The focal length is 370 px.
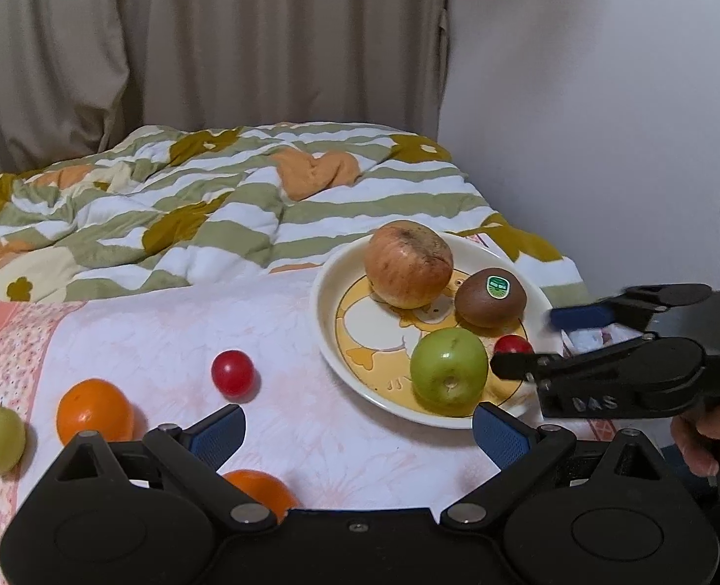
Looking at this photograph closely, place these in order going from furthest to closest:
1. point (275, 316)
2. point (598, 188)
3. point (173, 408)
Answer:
point (598, 188) → point (275, 316) → point (173, 408)

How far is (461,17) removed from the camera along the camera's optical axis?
0.943 metres

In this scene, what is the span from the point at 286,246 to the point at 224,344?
0.426 meters

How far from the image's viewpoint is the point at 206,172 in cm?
85.1

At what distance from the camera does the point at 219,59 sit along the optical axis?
1038mm

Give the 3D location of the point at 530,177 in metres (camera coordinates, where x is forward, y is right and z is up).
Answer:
(0.872, 0.450, 0.314)

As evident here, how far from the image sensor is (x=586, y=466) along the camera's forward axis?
8.1 cm

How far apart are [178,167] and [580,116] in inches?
40.52

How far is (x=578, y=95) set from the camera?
63.7 centimetres

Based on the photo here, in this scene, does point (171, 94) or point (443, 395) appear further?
point (171, 94)

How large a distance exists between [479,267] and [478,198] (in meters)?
0.545

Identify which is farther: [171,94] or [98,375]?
[171,94]

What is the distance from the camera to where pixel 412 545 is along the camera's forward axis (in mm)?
51

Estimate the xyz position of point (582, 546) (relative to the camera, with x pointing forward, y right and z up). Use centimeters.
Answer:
(4.2, 3.8, -4.2)

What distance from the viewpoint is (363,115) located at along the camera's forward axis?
4.455 feet

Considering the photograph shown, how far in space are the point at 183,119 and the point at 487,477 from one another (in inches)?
55.98

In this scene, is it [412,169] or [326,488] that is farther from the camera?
[412,169]

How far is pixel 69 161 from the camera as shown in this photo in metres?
0.933

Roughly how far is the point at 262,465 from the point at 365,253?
17.5 centimetres

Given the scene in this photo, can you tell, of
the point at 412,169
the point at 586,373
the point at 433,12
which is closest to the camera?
the point at 586,373

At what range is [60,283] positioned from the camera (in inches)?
21.51

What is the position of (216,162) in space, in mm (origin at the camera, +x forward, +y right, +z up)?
(906, -386, 360)

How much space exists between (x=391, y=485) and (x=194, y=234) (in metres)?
0.575
